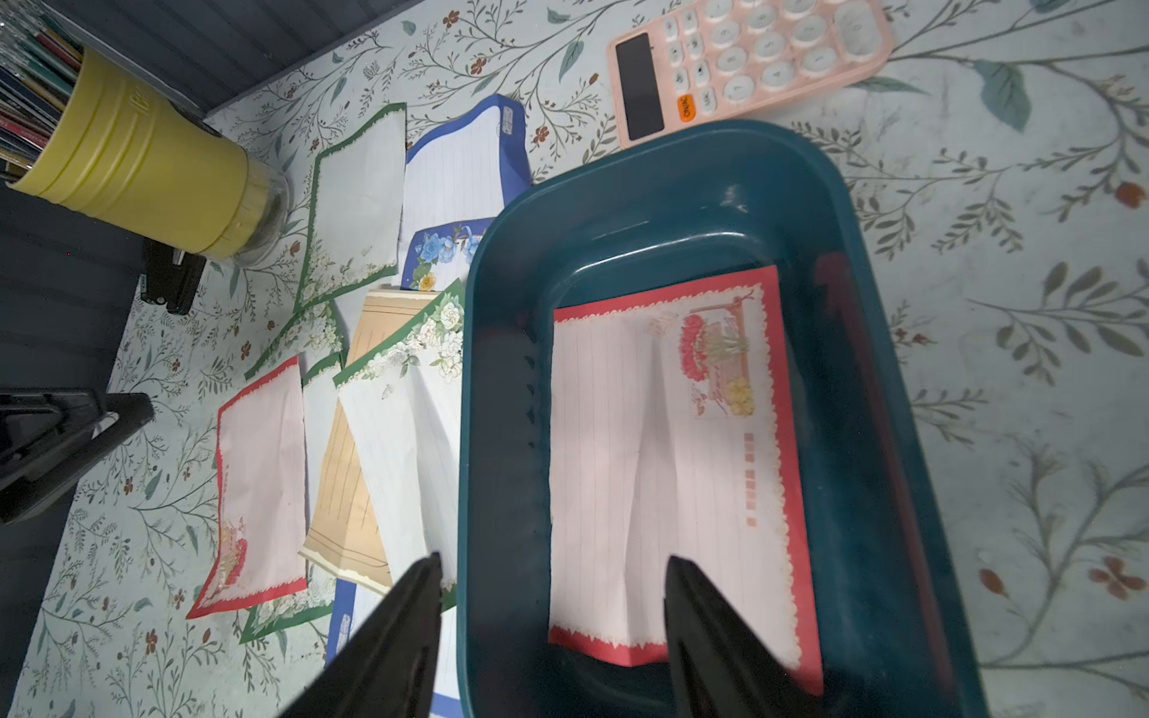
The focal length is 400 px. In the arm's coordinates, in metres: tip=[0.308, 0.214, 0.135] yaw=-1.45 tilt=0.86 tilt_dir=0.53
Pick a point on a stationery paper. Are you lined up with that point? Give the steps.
Stationery paper: at (672, 417)
Spot straight below the gripper: (657, 536)
Gap right in the picture ≈ 0.010 m
Gap up in the picture ≈ 0.053 m
Picture right, in the arm's axes = (cos(yaw), sin(yaw)) = (cos(-1.45), sin(-1.45)) = (0.121, -0.993)
Picture up, in the arm's axes = (-sin(yaw), cos(yaw)) = (0.993, 0.121)
Move = gap right · picture right + gap up · picture up = 0.010 · (0.121, -0.993) + 0.053 · (0.993, 0.121) = (0.054, -0.004) m
Goal = tip + move = (0.308, 0.214) + (0.054, -0.004) = (0.362, 0.210) m
Length of the move = √(0.054² + (-0.004)²) = 0.054 m
Lined up (within 0.02 m)? 0.054 ≥ 0.02, so no
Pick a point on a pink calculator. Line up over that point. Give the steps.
Pink calculator: at (727, 58)
Spot straight below the gripper: (657, 536)
Gap right in the picture ≈ 0.059 m
Gap up in the picture ≈ 0.240 m
Picture right, in the arm's axes = (cos(yaw), sin(yaw)) = (cos(-1.45), sin(-1.45)) = (0.121, -0.993)
Picture up, in the arm's axes = (-sin(yaw), cos(yaw)) = (0.993, 0.121)
Move = gap right · picture right + gap up · picture up = 0.059 · (0.121, -0.993) + 0.240 · (0.993, 0.121) = (0.245, -0.030) m
Goal = tip + move = (0.308, 0.214) + (0.245, -0.030) = (0.553, 0.184) m
Length of the move = √(0.245² + (-0.030)²) = 0.247 m
Lined up already (within 0.02 m)? 0.247 ≥ 0.02, so no
